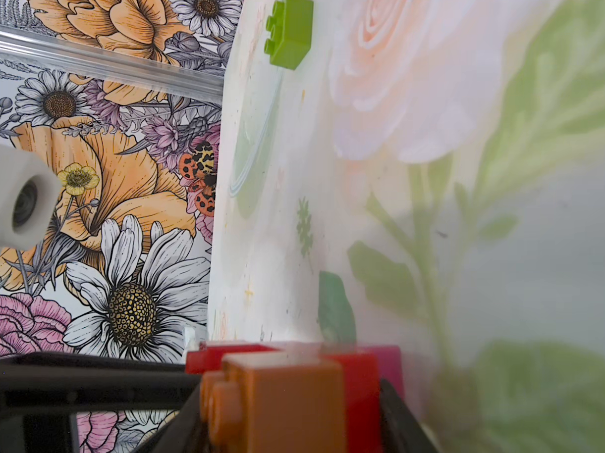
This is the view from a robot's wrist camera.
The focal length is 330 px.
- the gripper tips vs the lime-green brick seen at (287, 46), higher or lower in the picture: lower
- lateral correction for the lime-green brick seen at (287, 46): 0.6 cm to the left
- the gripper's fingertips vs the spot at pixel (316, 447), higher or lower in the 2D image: higher
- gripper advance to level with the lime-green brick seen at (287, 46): 17.7 cm
